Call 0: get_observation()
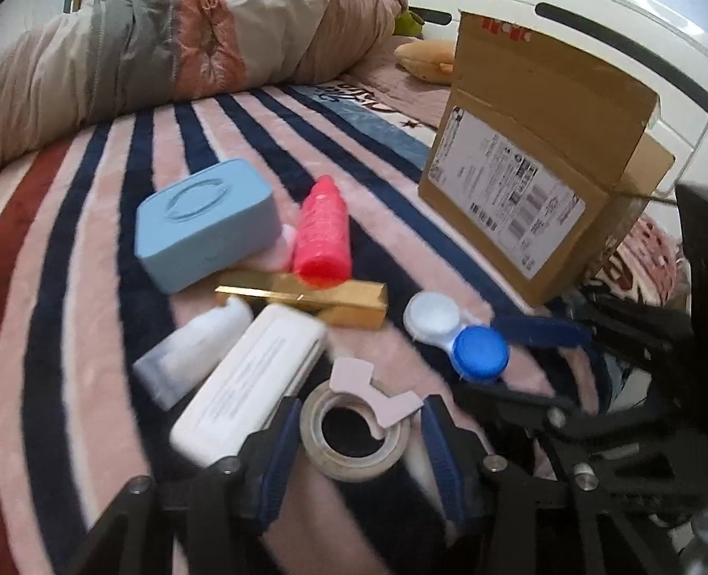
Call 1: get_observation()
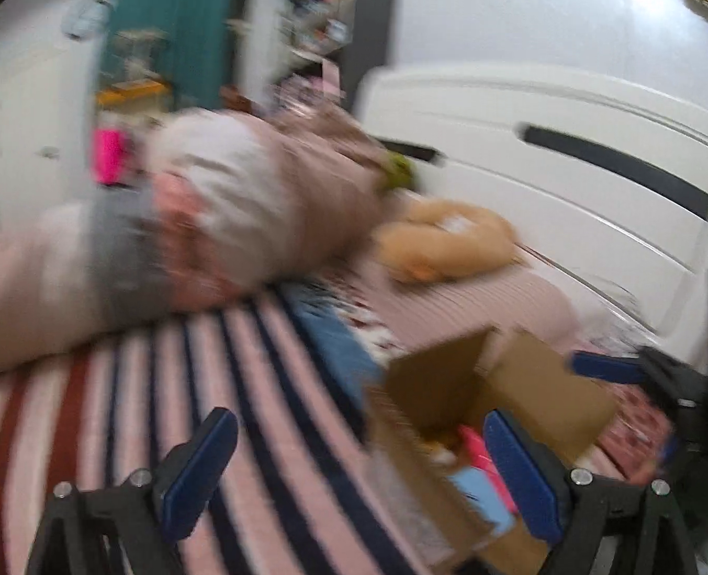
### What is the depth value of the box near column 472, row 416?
33.1cm

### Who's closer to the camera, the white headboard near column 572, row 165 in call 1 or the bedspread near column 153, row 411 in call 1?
the bedspread

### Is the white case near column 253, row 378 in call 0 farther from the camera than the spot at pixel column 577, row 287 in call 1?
no

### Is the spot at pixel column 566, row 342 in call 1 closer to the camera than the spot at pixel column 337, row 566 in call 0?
no

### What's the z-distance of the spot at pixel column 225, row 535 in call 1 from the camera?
23.2cm

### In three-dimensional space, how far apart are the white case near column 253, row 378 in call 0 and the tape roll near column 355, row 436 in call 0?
4.7cm

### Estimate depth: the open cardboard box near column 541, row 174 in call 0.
17.3cm

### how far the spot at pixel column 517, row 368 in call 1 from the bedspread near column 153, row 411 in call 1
46.5cm

